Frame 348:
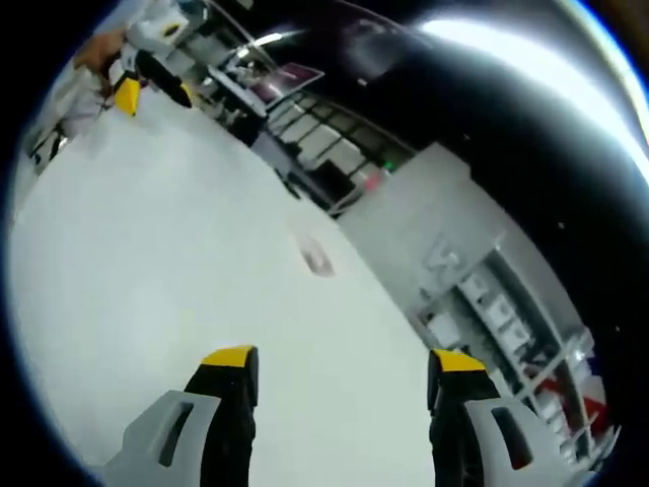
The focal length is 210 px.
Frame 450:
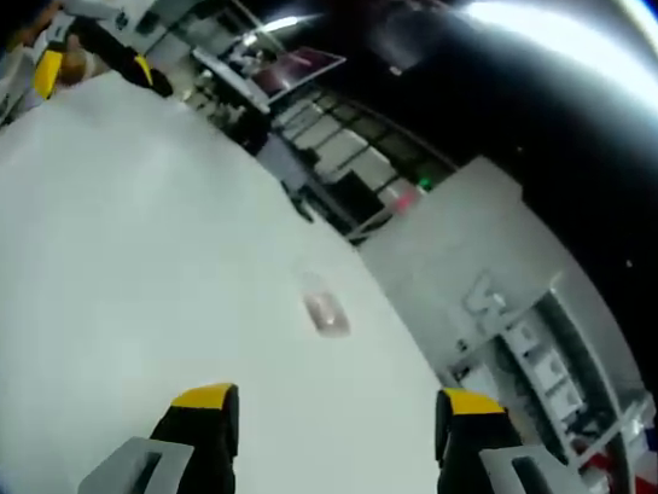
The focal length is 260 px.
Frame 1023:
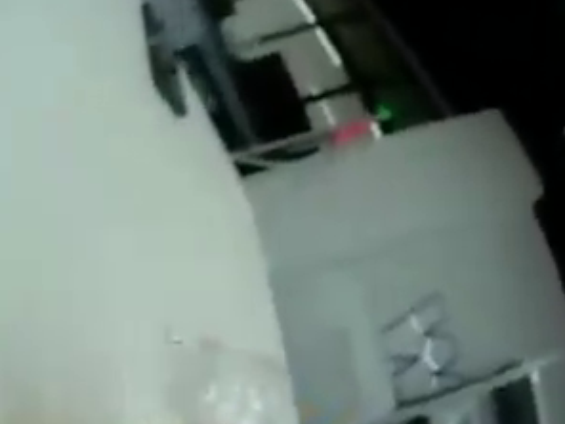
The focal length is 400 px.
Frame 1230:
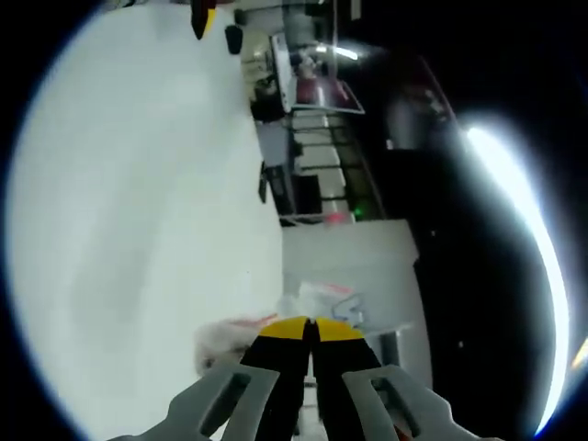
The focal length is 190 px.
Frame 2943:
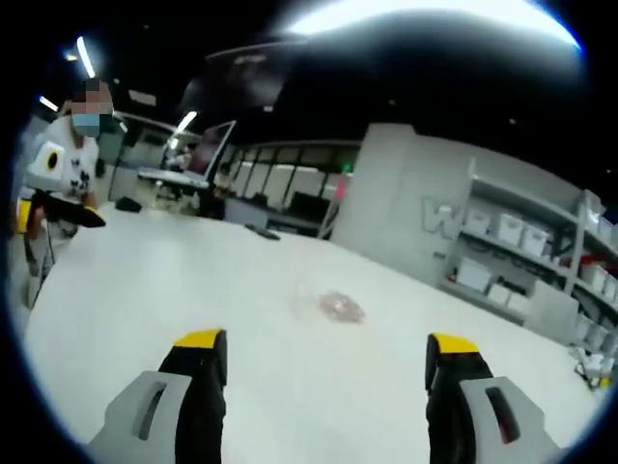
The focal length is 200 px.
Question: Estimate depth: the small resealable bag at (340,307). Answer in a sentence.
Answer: The small resealable bag at (340,307) lies at roughly 0.33 m from the camera.

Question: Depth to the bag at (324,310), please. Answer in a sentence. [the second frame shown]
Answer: Relative to the camera, the bag at (324,310) sits at a depth of 0.36 m.

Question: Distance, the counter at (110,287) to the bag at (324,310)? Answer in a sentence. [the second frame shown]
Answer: The bag at (324,310) lies at a distance from the counter at (110,287) of about 0.28 m.

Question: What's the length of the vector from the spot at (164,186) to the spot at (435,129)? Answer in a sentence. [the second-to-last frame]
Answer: The segment joining the spot at (164,186) and the spot at (435,129) has a length of 0.78 m.

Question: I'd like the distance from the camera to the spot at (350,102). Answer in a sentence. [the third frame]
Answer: Seen from the camera, the spot at (350,102) lies at a depth of 3.73 m.

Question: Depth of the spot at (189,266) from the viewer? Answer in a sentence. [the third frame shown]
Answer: Looking through the camera, the spot at (189,266) is about 0.35 m away.

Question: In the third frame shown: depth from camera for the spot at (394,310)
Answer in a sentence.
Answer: From where the picture was taken, the spot at (394,310) is about 2.46 m away.

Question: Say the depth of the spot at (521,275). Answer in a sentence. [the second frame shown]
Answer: Measured from the camera, the spot at (521,275) is 2.15 m away.

